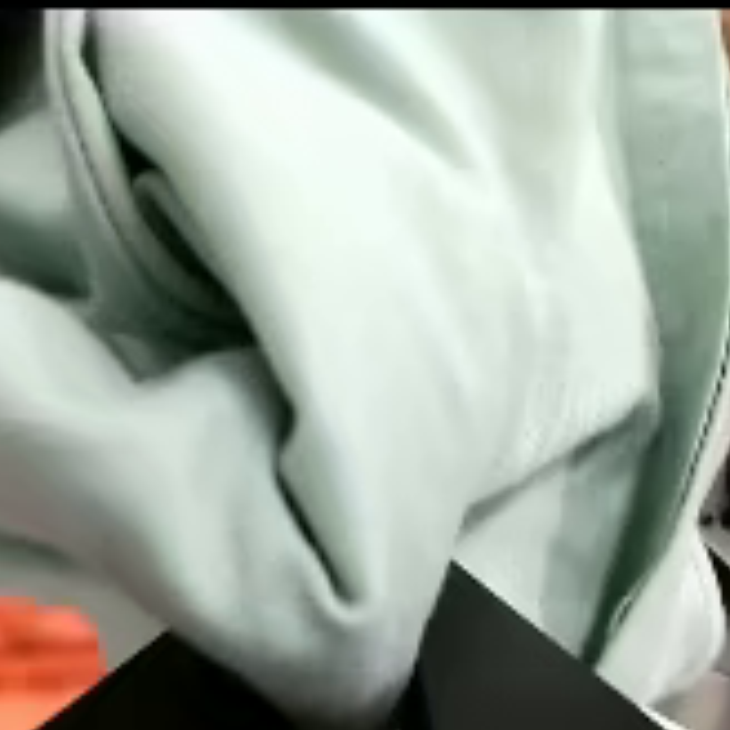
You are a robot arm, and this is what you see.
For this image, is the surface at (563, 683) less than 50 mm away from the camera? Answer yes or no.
No
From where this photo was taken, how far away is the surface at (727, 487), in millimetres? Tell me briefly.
684 mm.
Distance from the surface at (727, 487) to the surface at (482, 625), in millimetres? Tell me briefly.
Best guess: 595 mm.
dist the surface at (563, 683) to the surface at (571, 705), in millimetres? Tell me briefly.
The distance is about 5 mm.
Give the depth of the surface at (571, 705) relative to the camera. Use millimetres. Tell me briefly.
Depth: 114 mm.
